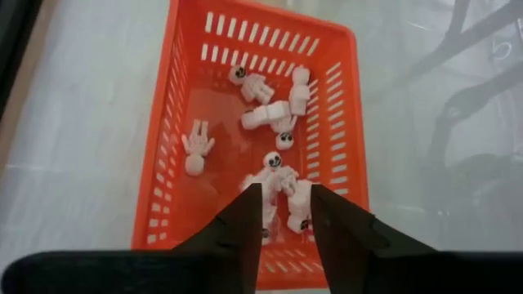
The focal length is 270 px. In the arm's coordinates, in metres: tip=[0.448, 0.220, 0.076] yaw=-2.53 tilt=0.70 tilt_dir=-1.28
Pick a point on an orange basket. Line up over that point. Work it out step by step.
Orange basket: at (159, 192)
Going straight down, the gripper lands at: (250, 210)
Error right in the image ≈ -0.054 m
Error up in the image ≈ 0.005 m
Image right, in the arm's axes = (cos(yaw), sin(yaw)) = (cos(-2.53), sin(-2.53)) = (-0.819, -0.574)
Image up, in the arm's axes = (-sin(yaw), cos(yaw)) = (0.574, -0.819)
Move = error right × image right + error up × image up = -0.054 × (-0.819, -0.574) + 0.005 × (0.574, -0.819) = (0.047, 0.027) m
Goal = tip + move = (0.448, 0.220) + (0.047, 0.027) = (0.495, 0.247) m
Distance to move = √(0.047² + 0.027²) = 0.054 m
Already lined up (within 0.02 m)? 0.054 ≥ 0.02, so no
